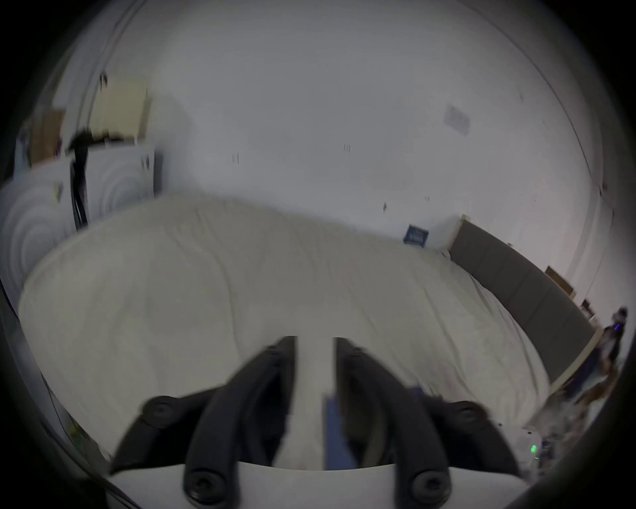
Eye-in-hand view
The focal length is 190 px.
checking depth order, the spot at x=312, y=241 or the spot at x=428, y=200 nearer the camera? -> the spot at x=312, y=241
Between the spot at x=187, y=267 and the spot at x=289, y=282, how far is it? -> It comes to 27.1cm.
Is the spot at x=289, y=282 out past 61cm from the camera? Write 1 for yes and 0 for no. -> 0
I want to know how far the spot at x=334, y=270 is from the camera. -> The depth is 60.1cm.
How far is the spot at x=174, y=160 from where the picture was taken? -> It's about 95.4cm away.
